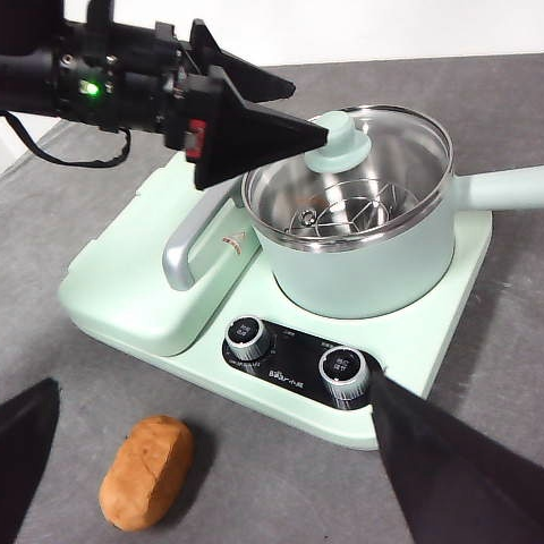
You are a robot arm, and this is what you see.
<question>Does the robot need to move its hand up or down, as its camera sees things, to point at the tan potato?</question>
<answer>down</answer>
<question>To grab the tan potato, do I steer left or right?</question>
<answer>left</answer>
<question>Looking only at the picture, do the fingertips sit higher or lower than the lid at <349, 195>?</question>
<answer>lower</answer>
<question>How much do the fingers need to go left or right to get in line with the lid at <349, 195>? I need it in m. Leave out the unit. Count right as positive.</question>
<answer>0.102</answer>
